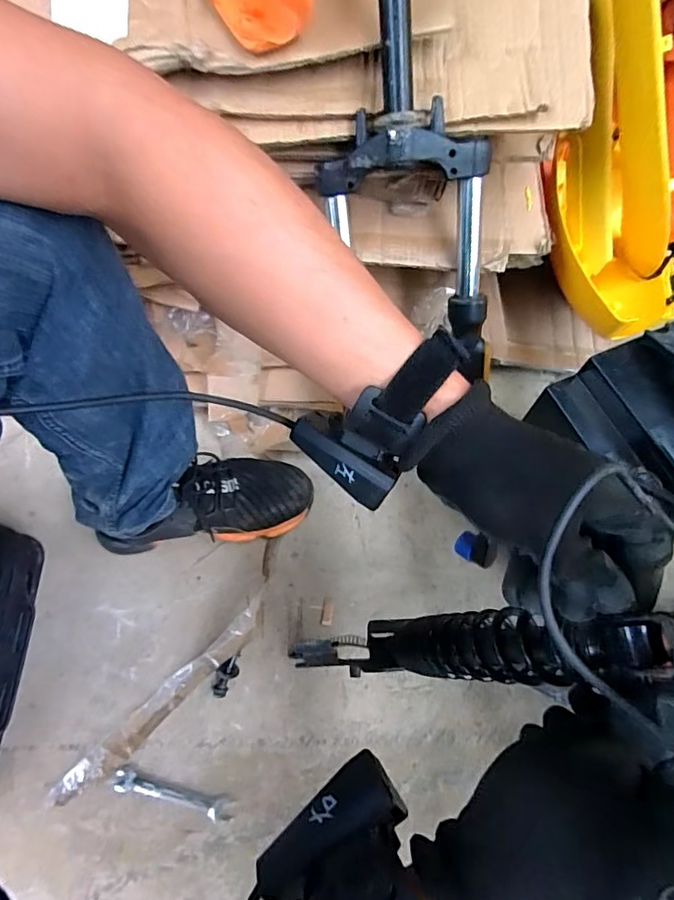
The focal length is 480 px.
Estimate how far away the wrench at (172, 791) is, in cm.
52.5
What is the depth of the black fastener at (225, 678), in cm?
56.0
